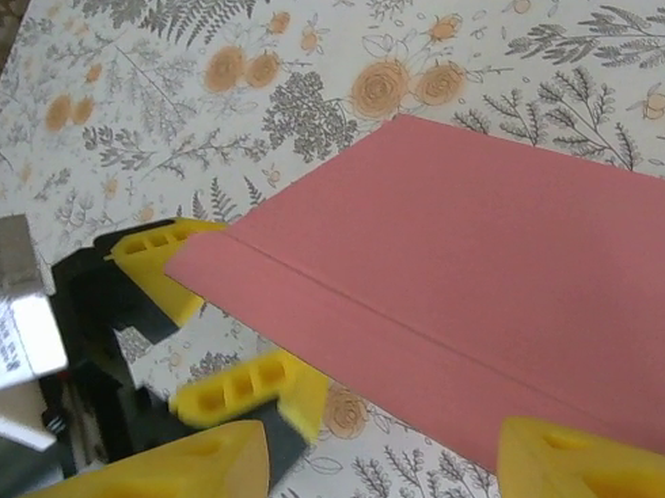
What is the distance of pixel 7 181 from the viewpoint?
0.56 meters

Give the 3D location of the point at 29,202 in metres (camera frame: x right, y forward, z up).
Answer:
(-0.289, 0.526, 0.044)

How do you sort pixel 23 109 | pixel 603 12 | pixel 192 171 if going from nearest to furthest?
pixel 603 12, pixel 192 171, pixel 23 109

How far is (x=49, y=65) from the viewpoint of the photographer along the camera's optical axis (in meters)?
0.57

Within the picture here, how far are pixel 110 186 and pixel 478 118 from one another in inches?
12.54

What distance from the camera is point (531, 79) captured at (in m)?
0.28

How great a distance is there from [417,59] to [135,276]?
0.21 meters

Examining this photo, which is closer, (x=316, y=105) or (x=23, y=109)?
(x=316, y=105)

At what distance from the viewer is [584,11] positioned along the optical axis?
0.28 m

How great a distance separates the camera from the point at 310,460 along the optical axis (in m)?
0.30

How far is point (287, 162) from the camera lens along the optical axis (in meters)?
0.36

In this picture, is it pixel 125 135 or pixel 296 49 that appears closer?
pixel 296 49

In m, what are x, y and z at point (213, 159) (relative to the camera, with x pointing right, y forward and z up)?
(-0.088, 0.403, 0.067)

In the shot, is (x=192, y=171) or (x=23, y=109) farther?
(x=23, y=109)

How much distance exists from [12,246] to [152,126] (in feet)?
0.99

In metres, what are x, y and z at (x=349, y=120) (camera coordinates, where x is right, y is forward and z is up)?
(0.011, 0.345, 0.084)

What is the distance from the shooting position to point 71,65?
0.55m

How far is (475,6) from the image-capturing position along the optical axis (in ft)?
1.03

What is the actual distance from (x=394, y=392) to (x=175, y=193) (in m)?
0.32

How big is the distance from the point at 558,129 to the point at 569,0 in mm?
78

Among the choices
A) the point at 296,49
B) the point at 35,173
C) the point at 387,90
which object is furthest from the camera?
the point at 35,173

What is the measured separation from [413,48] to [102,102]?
313 millimetres

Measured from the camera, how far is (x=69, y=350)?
0.700 feet
